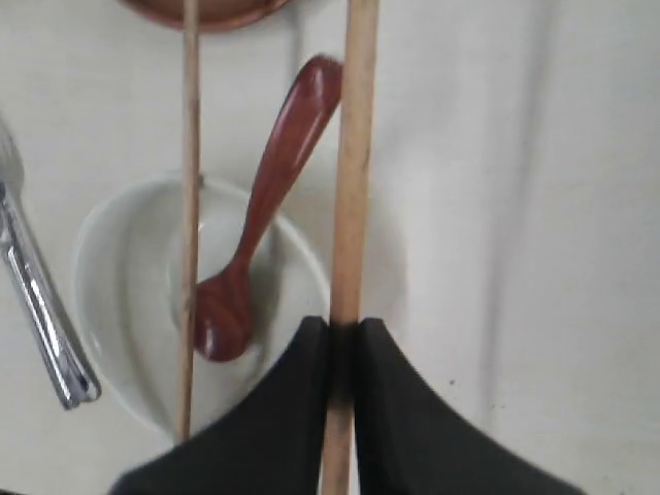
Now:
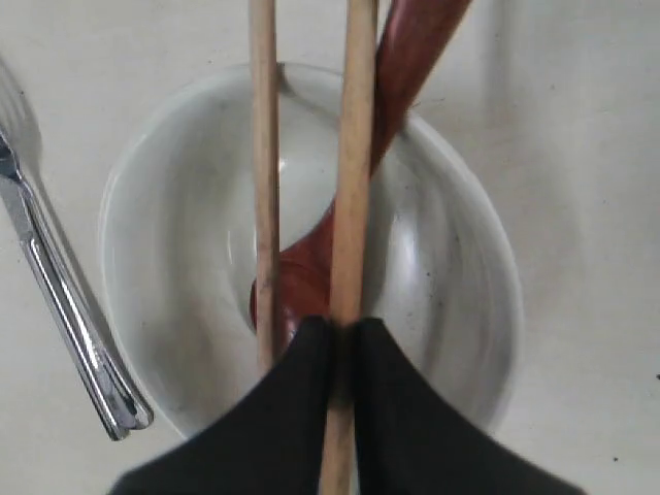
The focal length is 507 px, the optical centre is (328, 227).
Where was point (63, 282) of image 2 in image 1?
[34, 282]
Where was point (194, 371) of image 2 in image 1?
[135, 360]
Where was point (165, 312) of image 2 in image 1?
[117, 318]
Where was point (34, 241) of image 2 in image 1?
[13, 250]
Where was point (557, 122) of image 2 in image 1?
[389, 210]
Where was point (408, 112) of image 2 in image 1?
[275, 216]
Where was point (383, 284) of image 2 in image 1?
[276, 305]
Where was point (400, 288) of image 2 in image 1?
[290, 311]
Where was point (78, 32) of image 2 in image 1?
[62, 97]
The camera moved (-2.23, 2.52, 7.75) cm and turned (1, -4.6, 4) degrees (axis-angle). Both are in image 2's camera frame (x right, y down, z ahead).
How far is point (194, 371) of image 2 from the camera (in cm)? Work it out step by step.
Same point in image 1: (135, 360)
Lens distortion: small
With the camera's turn undone = (135, 360) rotated by (-1, 4.6, -4) degrees = (189, 377)
Disparity in y = 377 − 371 = 6 px, too small to triangulate
Estimated depth ≈ 18.0 cm
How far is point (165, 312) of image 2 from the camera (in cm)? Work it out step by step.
Same point in image 1: (117, 318)
Lens distortion: small
With the camera's turn undone = (117, 318) rotated by (-1, 4.6, -4) degrees = (170, 337)
Disparity in y = 337 − 312 = 25 px
Pixels from centre = 337 − 227 = 110 px
Depth = (focal length × move down − pixels from centre × move ahead) ÷ disparity = (507 × 2.52 − 110 × 7.75) ÷ 25 = (1277.64 − 852.5) ÷ 25 = 425.14 ÷ 25 = 17.0 cm
